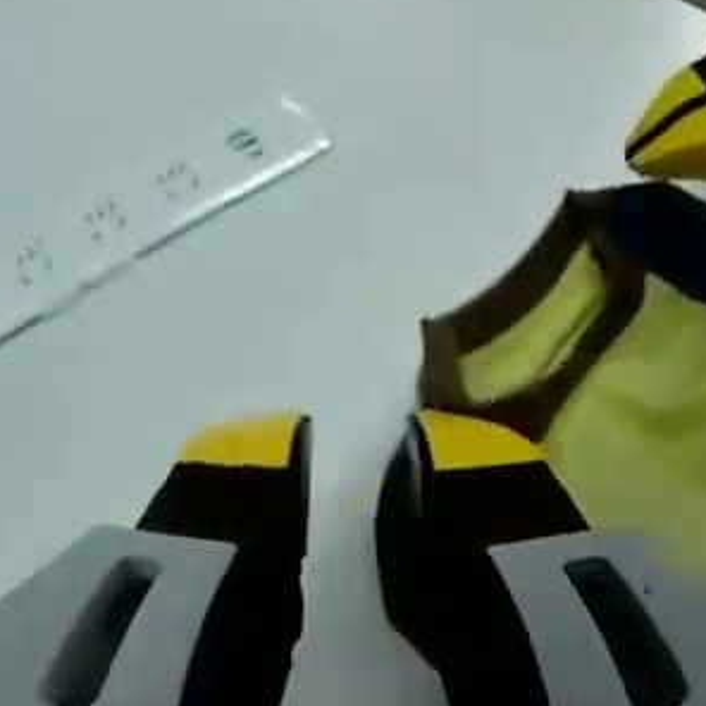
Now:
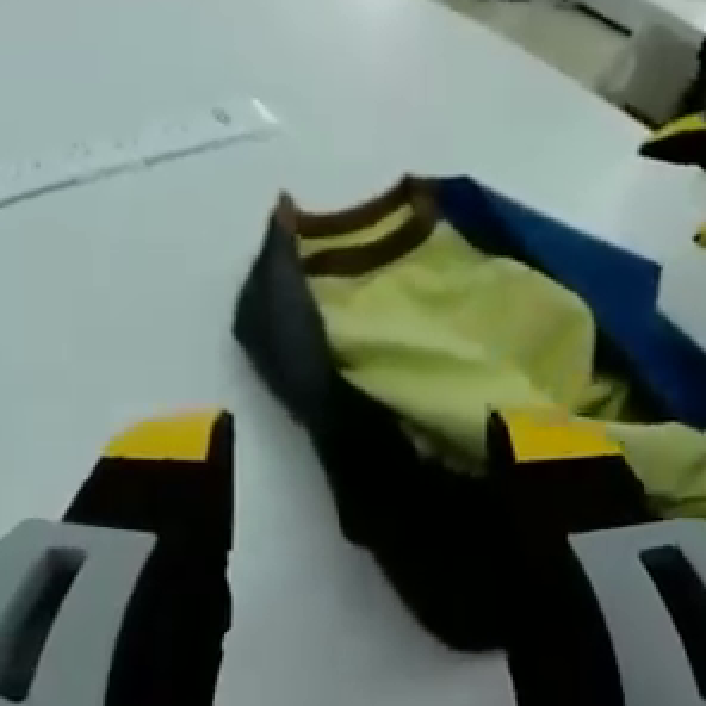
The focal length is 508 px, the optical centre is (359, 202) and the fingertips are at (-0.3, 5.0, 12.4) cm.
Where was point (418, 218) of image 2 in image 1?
[607, 273]
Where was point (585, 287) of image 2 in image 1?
out of view
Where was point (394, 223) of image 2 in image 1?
[577, 291]
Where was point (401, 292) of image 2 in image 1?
[620, 419]
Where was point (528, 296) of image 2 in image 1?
out of view
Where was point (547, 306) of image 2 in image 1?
out of view
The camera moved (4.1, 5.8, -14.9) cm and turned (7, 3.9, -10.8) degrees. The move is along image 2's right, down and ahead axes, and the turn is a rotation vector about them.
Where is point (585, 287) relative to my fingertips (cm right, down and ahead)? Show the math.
Match in image 1: out of view, so can't triangulate
Estimated depth ≈ 25.0 cm
Right of the camera ≈ 12.1 cm
Down from the camera ≈ 4.5 cm
Offset = (right, down, depth) − fingertips = (12.1, 4.5, 25.0) − (-0.3, 5.0, 12.4) = (12.4, -0.5, 12.6) cm
If I closed now, would that point be between the fingertips? no
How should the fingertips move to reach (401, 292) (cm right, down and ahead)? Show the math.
Match in image 1: (620, 419)
Lens distortion: too large to triangulate
Estimated depth ≈ 29.2 cm
Right of the camera = (x − centre x) × depth ÷ focal length = (401 − 359) × 29.2 ÷ 508 = 2.4 cm
Down from the camera = (y − centre y) × depth ÷ focal length = (292 − 202) × 29.2 ÷ 508 = 5.2 cm
Offset = (right, down, depth) − fingertips = (2.4, 5.2, 29.2) − (-0.3, 5.0, 12.4) = (2.7, 0.2, 16.8) cm
If I closed now, would that point be between the fingertips? no
